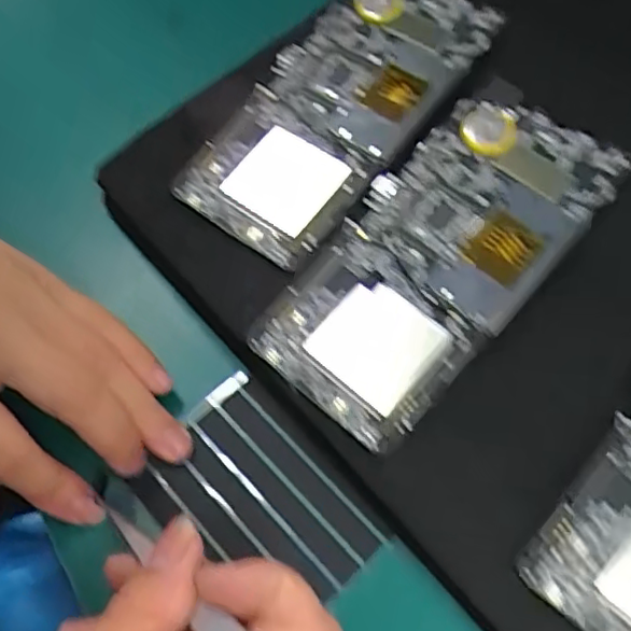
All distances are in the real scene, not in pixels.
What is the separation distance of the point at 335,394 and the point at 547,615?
10.4cm

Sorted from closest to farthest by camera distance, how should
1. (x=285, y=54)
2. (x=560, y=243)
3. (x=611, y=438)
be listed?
(x=611, y=438)
(x=560, y=243)
(x=285, y=54)

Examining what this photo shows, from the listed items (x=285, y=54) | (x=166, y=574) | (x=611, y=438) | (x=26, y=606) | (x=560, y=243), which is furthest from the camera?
(x=285, y=54)

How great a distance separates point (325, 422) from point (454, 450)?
0.049 m

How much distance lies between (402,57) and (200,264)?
135 millimetres

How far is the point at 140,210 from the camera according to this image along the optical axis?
0.307m

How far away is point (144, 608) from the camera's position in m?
0.186

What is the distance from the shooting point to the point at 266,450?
10.90 inches

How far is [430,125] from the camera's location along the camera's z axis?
0.292m

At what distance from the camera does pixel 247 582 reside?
0.619 ft

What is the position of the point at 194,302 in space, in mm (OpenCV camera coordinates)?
(-54, -6, 302)

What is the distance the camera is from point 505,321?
0.820ft

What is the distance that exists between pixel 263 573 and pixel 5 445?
0.370 feet

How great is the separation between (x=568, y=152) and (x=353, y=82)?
0.341 feet

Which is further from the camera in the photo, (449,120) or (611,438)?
(449,120)

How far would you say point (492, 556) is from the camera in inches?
9.02

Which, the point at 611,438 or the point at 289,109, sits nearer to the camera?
the point at 611,438

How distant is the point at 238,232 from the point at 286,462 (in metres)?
0.100

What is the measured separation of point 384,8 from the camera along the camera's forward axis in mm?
333

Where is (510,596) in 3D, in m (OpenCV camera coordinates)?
(0.066, 0.095, 0.223)

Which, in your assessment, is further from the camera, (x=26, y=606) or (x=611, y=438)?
(x=26, y=606)

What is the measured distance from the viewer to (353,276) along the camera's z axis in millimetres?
272

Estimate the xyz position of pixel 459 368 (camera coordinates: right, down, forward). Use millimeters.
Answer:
(52, 19, 245)
